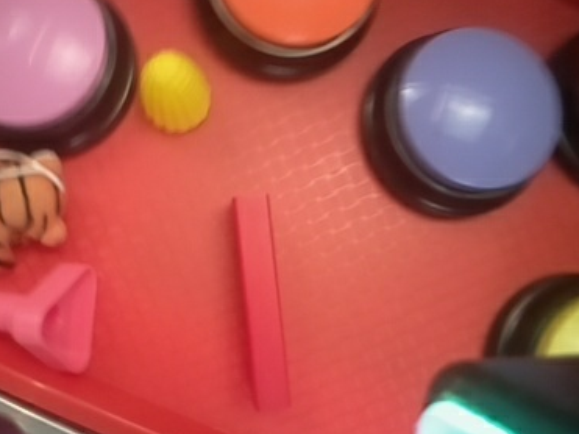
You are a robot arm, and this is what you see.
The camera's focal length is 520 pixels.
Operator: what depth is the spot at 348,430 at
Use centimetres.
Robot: Depth: 23.3 cm.
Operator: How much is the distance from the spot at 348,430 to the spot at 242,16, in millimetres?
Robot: Around 188 mm, point to point.
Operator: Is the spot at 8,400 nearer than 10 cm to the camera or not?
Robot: nope
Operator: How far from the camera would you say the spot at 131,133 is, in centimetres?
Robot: Close to 23.9 cm.
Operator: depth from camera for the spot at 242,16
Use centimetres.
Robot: About 21.8 cm from the camera.
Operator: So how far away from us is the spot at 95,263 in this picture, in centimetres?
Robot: Its depth is about 23.0 cm.
